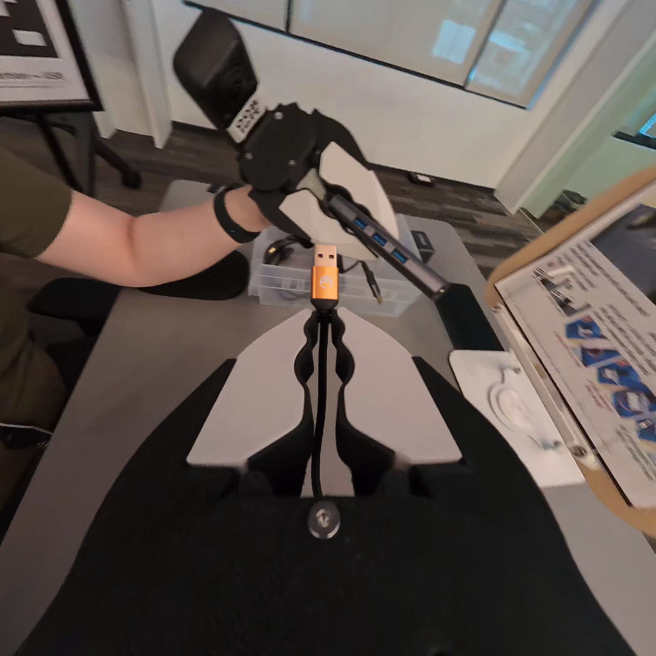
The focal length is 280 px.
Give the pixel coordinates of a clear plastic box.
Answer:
[366, 299]

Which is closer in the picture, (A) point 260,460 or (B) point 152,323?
(A) point 260,460

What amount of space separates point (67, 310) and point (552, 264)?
0.79 meters

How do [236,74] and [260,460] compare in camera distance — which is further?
[236,74]

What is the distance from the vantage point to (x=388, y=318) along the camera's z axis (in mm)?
533

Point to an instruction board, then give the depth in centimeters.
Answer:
(585, 337), 31.0 centimeters

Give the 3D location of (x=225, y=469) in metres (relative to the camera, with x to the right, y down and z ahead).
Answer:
(-0.023, 0.032, 0.063)

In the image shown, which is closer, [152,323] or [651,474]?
[651,474]

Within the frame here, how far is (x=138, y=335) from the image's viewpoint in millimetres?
399

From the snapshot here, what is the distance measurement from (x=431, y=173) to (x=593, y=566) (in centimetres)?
330.6

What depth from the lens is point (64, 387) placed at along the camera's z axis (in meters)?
0.44

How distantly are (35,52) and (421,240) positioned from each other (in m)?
0.88

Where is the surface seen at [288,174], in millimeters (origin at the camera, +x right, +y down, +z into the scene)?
(-33, -127, 228)

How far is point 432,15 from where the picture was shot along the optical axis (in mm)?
2061

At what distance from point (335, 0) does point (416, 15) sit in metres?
0.61

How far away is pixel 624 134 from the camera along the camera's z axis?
9.456 feet

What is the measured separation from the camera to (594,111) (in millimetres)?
2267

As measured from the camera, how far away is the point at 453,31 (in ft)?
7.03

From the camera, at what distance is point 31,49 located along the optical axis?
1.808 ft

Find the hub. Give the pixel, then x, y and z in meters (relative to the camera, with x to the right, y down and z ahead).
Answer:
(386,248), at (0.042, -0.056, 0.196)
